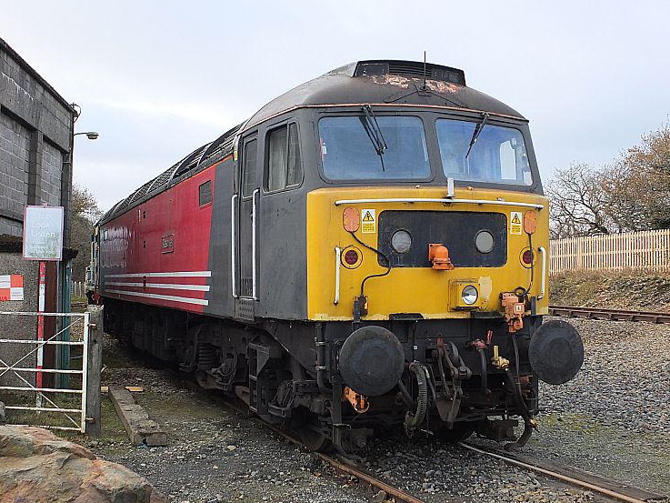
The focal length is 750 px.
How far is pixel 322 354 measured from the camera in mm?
6338

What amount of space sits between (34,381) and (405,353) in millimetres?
5228

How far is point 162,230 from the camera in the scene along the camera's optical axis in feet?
37.9

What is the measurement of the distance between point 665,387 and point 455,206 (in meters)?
6.22

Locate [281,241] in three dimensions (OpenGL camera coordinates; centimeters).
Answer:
(-49, 9, -688)

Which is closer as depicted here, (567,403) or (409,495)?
(409,495)

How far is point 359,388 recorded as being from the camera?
5960mm

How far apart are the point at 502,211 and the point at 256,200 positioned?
2.35m

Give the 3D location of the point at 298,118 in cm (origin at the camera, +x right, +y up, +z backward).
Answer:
(-33, 121, -687)

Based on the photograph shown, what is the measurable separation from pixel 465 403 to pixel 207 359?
4312 mm

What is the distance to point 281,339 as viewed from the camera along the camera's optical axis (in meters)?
7.06

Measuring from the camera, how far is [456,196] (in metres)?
6.72

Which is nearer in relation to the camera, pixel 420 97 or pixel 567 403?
pixel 420 97

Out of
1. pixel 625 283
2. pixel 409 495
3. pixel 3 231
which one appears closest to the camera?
pixel 409 495

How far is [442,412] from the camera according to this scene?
640cm

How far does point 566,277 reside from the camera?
2761 centimetres

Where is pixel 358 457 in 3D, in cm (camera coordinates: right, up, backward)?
(21, -182, -665)

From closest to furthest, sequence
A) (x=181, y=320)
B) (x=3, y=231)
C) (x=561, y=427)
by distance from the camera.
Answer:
(x=561, y=427), (x=181, y=320), (x=3, y=231)

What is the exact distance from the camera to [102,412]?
9273mm

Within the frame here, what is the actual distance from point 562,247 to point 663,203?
4254mm

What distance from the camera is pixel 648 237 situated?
25.1m

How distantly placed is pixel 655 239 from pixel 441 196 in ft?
67.4

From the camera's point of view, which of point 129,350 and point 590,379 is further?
point 129,350
